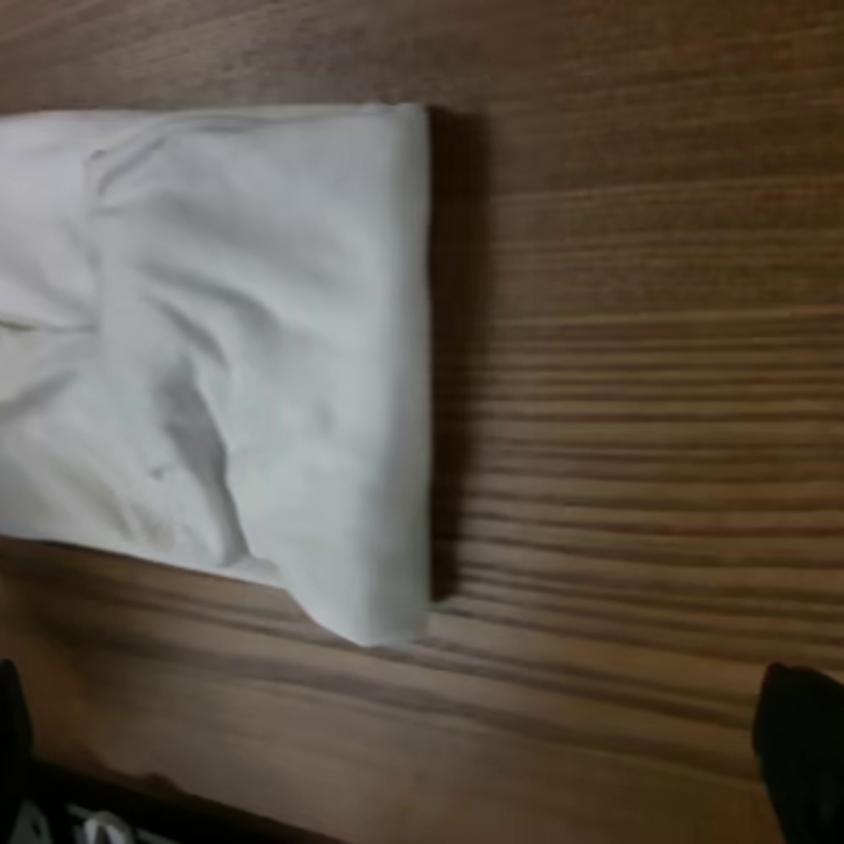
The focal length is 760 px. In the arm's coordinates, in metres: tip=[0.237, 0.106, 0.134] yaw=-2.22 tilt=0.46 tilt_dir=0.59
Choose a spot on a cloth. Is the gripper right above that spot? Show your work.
Cloth: pixel (83, 308)
Going straight down, the gripper lands at: (622, 412)
Gap right in the image ≈ -0.201 m
Gap up in the image ≈ 0.020 m
Image right, in the arm's axes = (cos(yaw), sin(yaw)) = (cos(-2.22), sin(-2.22)) = (-0.605, -0.797)
Image up, in the arm's axes = (-sin(yaw), cos(yaw)) = (0.797, -0.605)
Move = gap right · image right + gap up · image up = -0.201 · (-0.605, -0.797) + 0.020 · (0.797, -0.605) = (0.138, 0.148) m
Goal = tip + move = (0.237, 0.106) + (0.138, 0.148) = (0.375, 0.254) m
Distance to move = √(0.138² + 0.148²) = 0.202 m
Lined up (within 0.02 m)? 0.202 ≥ 0.02, so no
